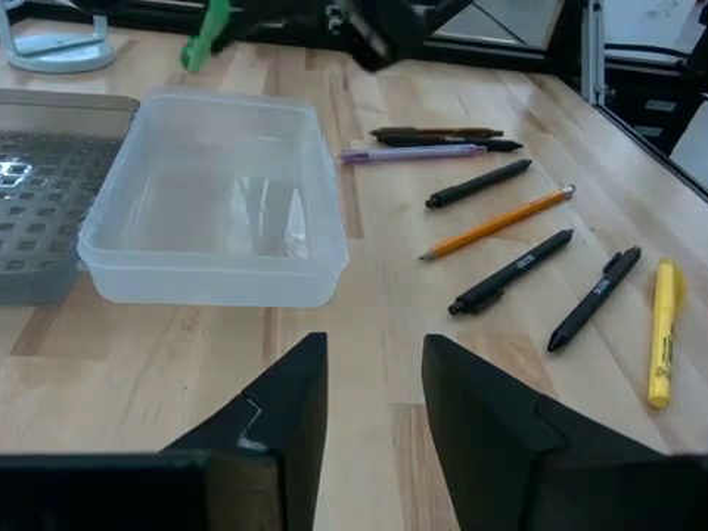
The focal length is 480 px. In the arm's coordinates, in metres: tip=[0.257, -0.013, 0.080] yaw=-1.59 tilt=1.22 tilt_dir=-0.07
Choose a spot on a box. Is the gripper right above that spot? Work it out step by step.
Box: at (219, 199)
Spot straight below the gripper: below the image
Error right in the image ~ -0.080 m
Error up in the image ~ 0.224 m
Image right, in the arm's axes = (cos(yaw), sin(yaw)) = (cos(-1.59), sin(-1.59)) = (-0.019, -1.000)
Image up, in the arm's axes = (-sin(yaw), cos(yaw)) = (1.000, -0.019)
Move = error right * image right + error up * image up = -0.080 * (-0.019, -1.000) + 0.224 * (1.000, -0.019) = (0.226, 0.076) m
Goal = tip + move = (0.257, -0.013) + (0.226, 0.076) = (0.483, 0.063) m
Distance to move = sqrt(0.226**2 + 0.076**2) = 0.238 m
Lined up (within 0.02 m)? 0.238 >= 0.02, so no
